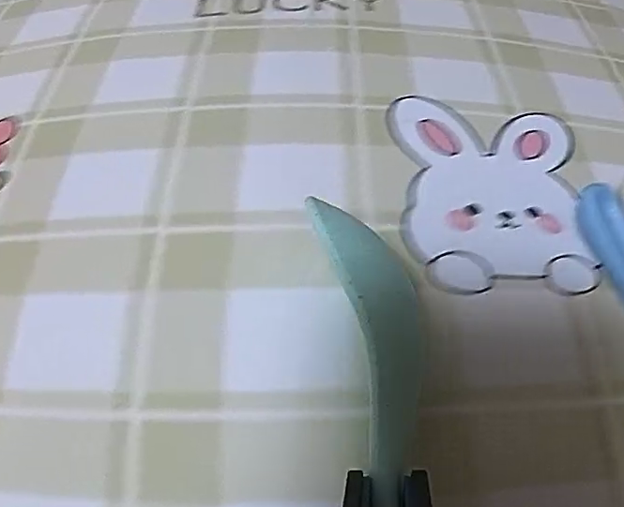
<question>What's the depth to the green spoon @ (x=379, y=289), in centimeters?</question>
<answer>15.9 centimeters</answer>
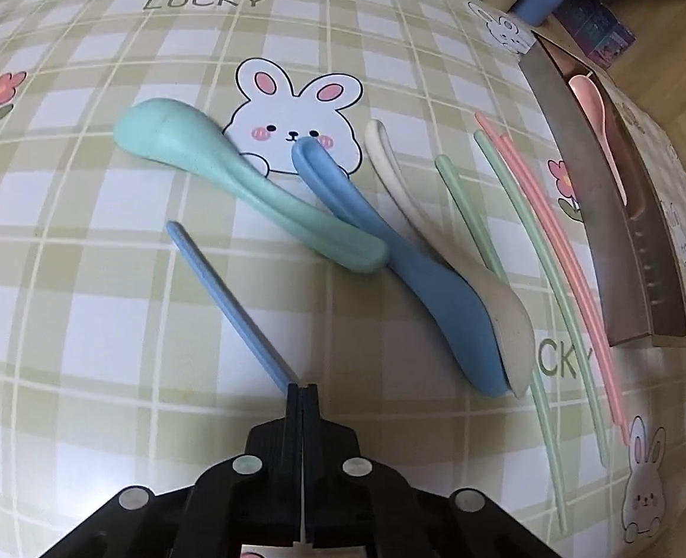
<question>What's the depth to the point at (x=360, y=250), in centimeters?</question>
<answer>15.0 centimeters</answer>
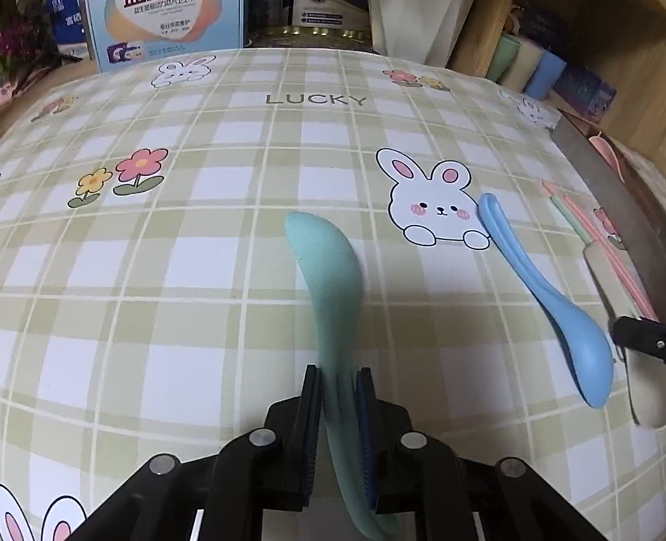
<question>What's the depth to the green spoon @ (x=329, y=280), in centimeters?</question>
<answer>15.6 centimeters</answer>
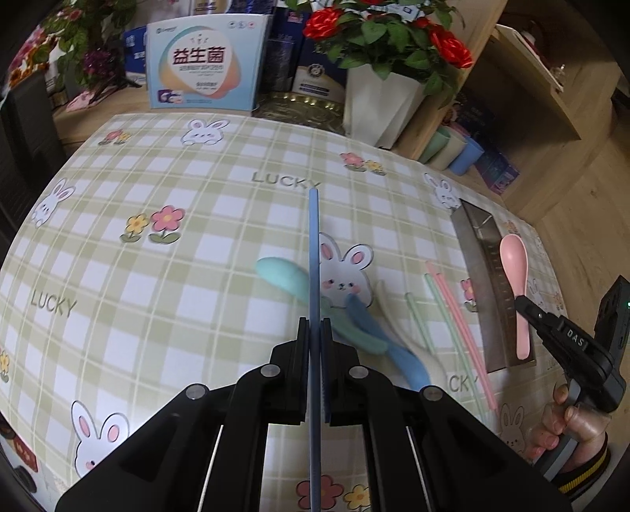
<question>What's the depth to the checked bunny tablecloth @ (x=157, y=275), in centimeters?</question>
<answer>20.3 centimeters</answer>
